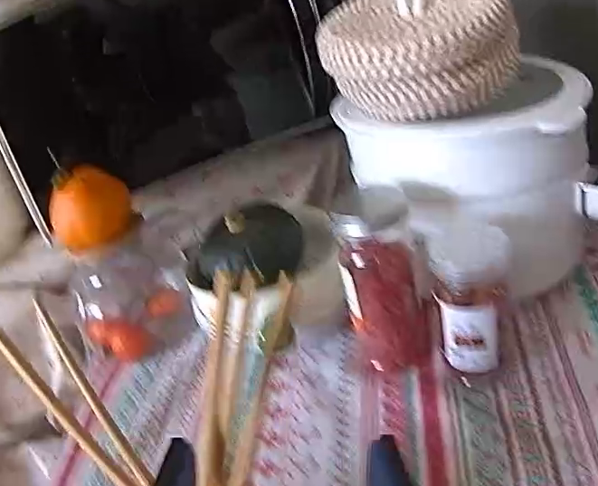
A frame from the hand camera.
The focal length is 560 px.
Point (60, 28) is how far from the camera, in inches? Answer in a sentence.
Relative to the camera, point (60, 28) sits at a depth of 20.2 in.
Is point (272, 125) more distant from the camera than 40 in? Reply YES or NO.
NO.
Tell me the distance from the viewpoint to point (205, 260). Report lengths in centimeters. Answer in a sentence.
Point (205, 260) sits 50.9 cm from the camera.
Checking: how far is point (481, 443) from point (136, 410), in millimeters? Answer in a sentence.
The estimated distance from point (136, 410) to point (481, 443) is 306 mm.
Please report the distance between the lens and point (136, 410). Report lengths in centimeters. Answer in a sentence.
In camera coordinates, point (136, 410) has a depth of 48.2 cm.
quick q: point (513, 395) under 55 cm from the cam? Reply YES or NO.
YES.
